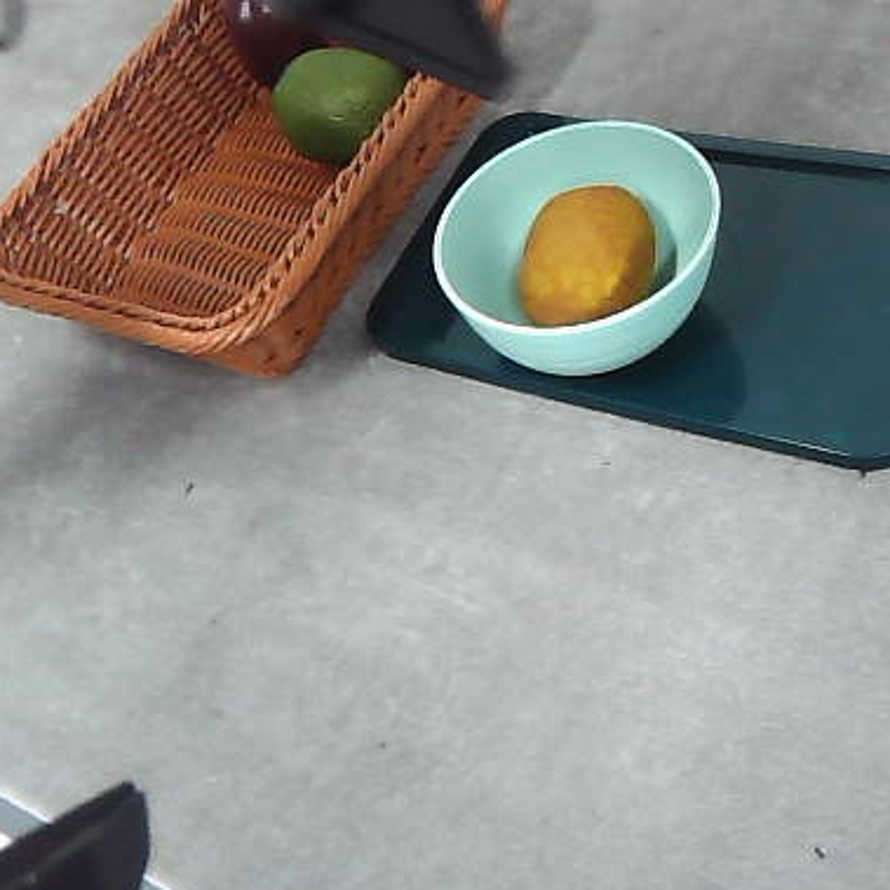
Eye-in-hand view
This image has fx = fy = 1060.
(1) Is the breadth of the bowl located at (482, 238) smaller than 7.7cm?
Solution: nope
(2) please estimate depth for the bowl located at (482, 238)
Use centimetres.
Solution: 47.2cm
